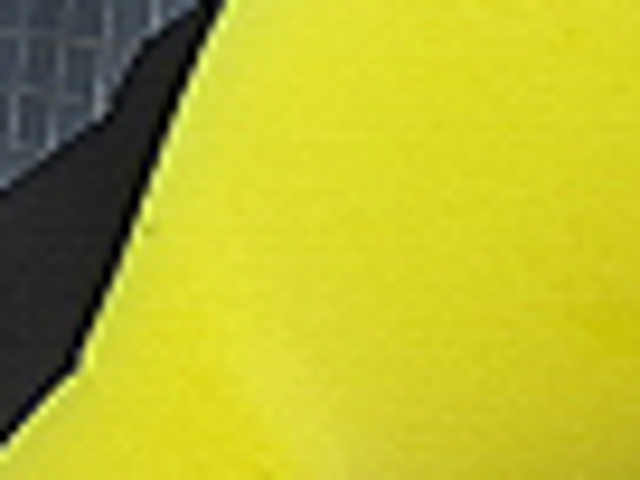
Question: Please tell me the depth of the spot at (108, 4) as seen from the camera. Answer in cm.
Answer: Roughly 67.0cm from the viewpoint.

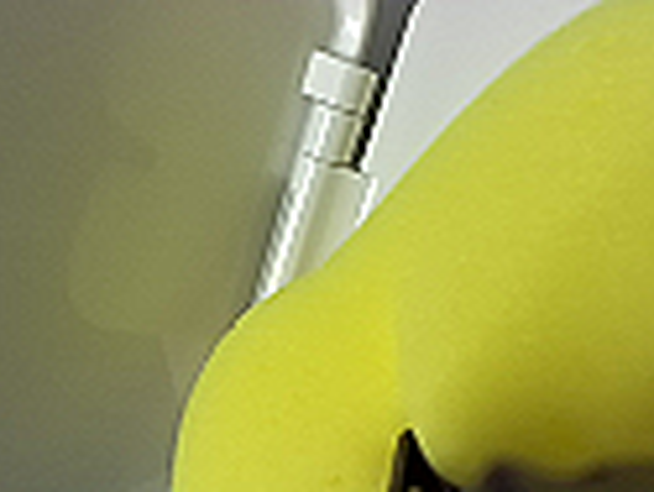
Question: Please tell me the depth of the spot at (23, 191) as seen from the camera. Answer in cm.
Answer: Roughly 17.6cm from the viewpoint.

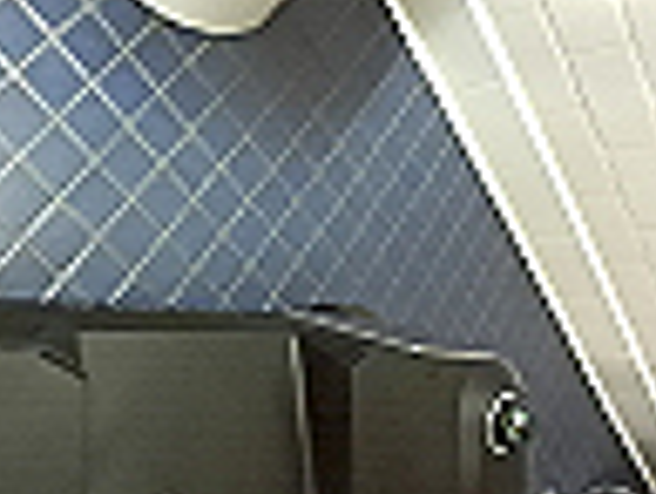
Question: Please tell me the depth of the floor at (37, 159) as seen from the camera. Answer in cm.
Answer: Roughly 53.2cm from the viewpoint.

